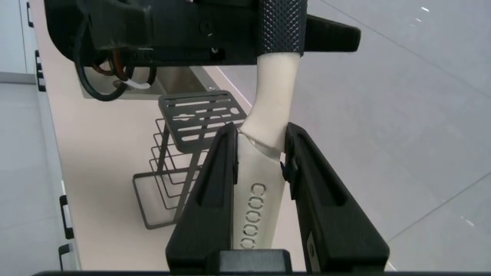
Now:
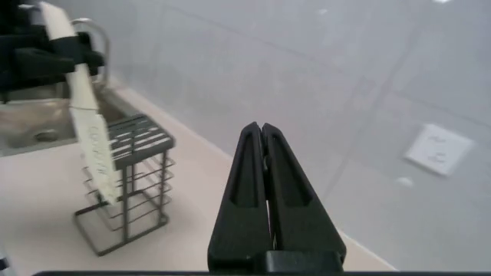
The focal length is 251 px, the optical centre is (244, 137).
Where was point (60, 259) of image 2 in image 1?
[112, 222]
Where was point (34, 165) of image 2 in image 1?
[109, 113]
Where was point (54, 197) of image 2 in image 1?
[119, 152]
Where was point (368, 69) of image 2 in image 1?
out of view
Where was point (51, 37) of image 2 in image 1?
out of view
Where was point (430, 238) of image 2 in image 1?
out of view
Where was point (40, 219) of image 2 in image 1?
[103, 172]
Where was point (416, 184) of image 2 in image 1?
out of view
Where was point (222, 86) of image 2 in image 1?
[312, 74]
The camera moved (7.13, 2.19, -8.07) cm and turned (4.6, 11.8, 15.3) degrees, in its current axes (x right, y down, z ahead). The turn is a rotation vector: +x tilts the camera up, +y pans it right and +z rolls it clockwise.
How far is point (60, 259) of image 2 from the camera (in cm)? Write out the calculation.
In image 1: (112, 222)
Lens distortion: small
With the camera's turn undone = (112, 222) rotated by (-4.6, -11.8, -15.3) degrees = (67, 304)
Disparity in y = 304 - 259 = 45 px
Pixels from centre = 304 - 137 = 167 px
Depth = (focal length · move down - pixels from centre · move ahead) / disparity = (251 · 2.19 - 167 · (-8.07)) / 45 = (549.69 - (-1347.69)) / 45 = 1897.38 / 45 = 42.2 cm
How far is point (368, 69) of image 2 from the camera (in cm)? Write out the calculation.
In image 1: out of view, so can't triangulate
Depth by eye ≈ 59.4 cm
